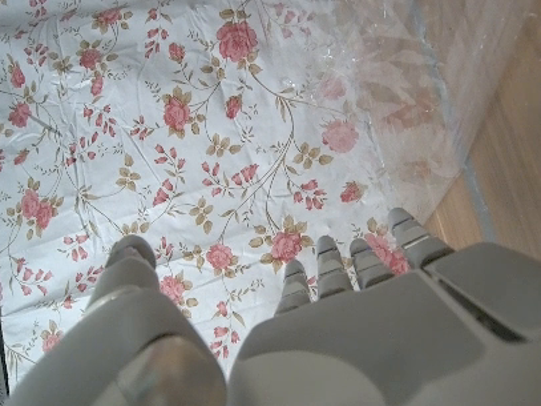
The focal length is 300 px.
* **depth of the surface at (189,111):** 62.5 cm
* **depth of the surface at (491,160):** 19.6 cm
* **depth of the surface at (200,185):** 61.0 cm
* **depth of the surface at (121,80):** 66.1 cm
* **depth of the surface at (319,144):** 55.9 cm
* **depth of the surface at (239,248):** 56.2 cm
